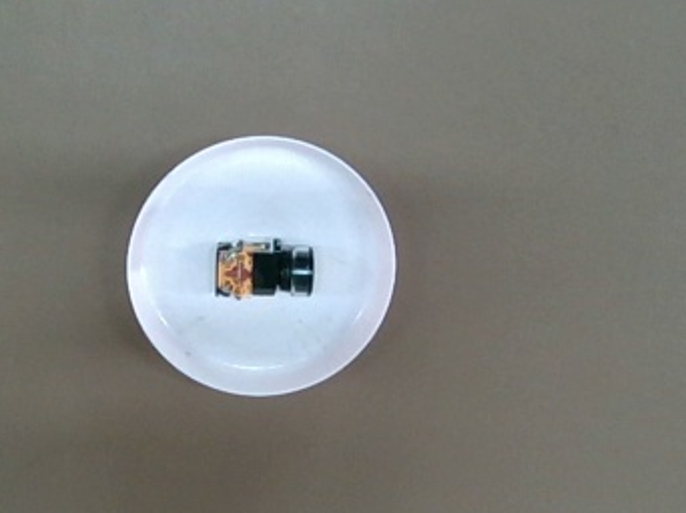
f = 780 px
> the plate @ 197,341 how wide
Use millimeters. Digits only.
186
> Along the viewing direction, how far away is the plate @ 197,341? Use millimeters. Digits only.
560
